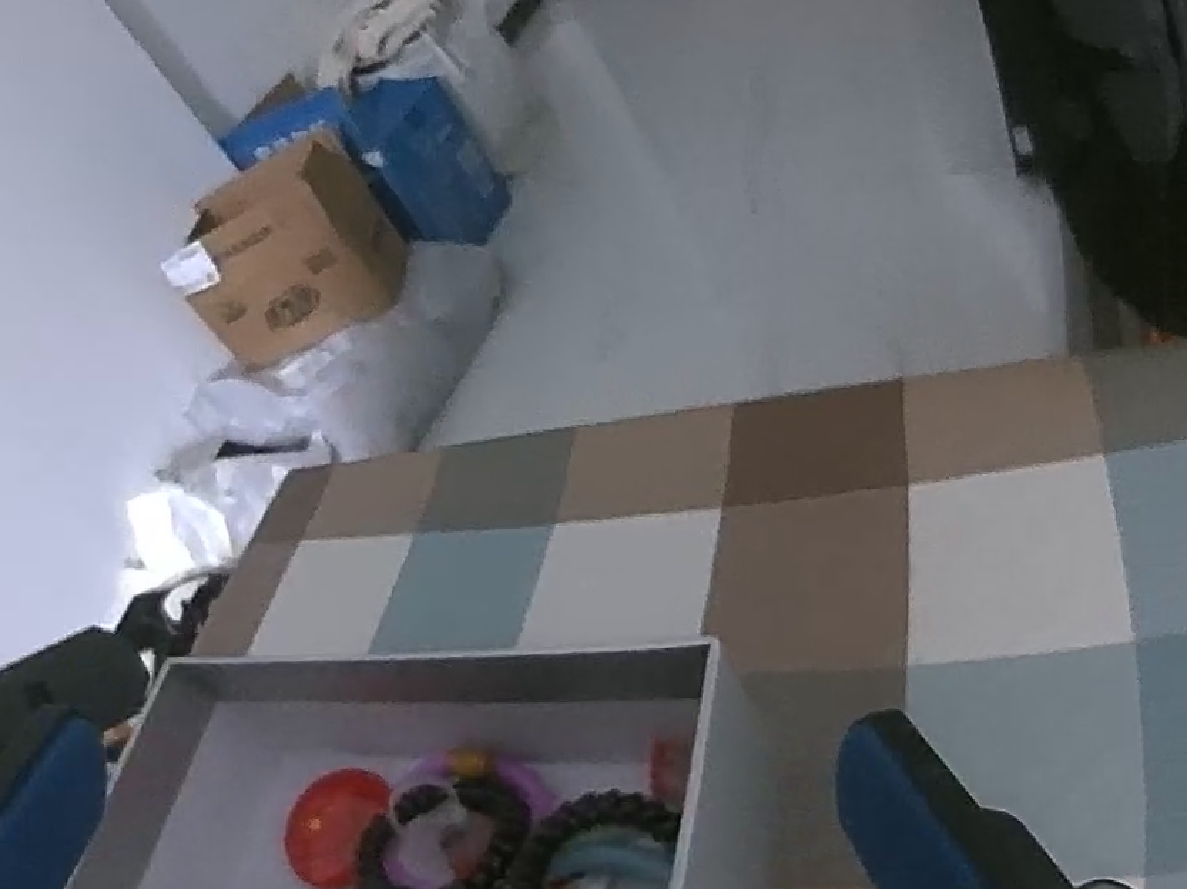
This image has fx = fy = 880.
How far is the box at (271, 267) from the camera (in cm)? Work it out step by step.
Physical span ≈ 29.3 cm
Edge pixels: (198, 315), (376, 200)
Span in the image = √((376 - 198)² + (315 - 200)²) = 212 px
Distance from the camera = focal length × physical span / span in the image = 880 × 29.3 / 212 = 121.6 cm
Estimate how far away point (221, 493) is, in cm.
111.1
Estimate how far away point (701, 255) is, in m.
1.125
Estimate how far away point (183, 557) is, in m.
1.116
